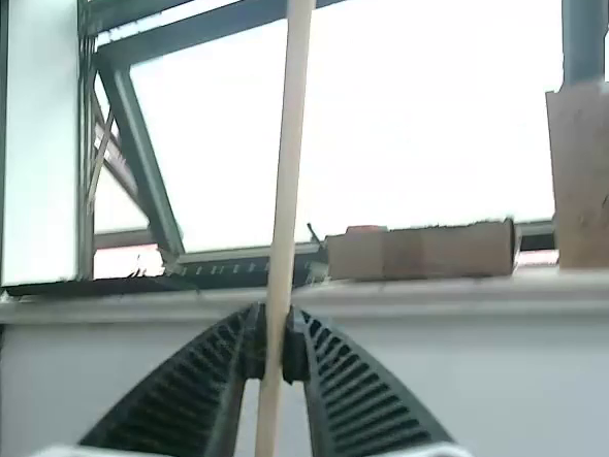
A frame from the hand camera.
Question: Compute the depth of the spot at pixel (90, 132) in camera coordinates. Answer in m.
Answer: 0.900

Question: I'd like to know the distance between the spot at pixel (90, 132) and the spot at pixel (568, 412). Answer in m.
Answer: 0.880

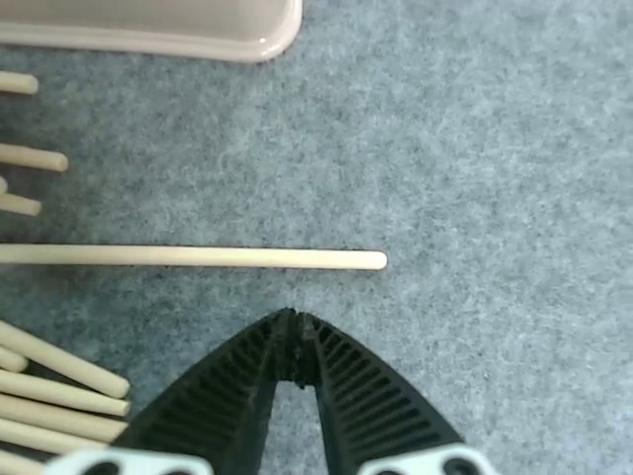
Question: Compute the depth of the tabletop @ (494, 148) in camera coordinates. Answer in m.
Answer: 0.151

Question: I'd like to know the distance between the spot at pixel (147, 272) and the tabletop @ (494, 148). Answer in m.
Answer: 0.119

